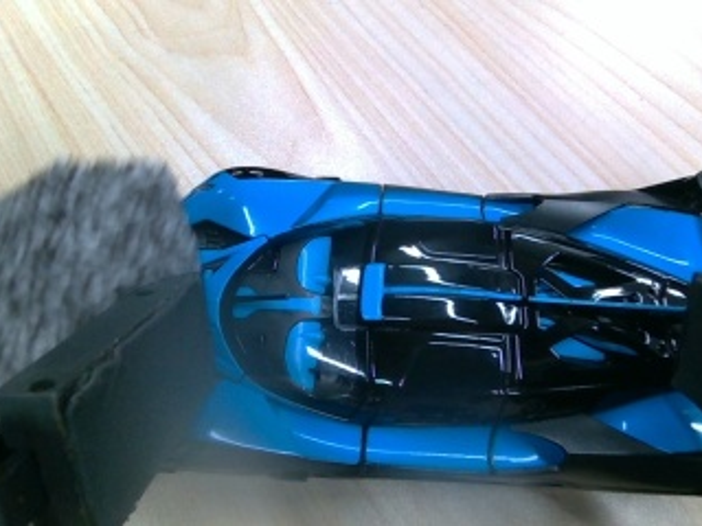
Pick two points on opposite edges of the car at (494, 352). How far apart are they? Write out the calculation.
Physical size: about 5.9 cm
Edges: (493, 474), (496, 196)
Size in the image = sqrt((496 - 493)^2 + (474 - 196)^2) = 278 px
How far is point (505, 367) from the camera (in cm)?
8.7
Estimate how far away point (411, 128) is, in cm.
15.3
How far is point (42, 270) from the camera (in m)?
0.090
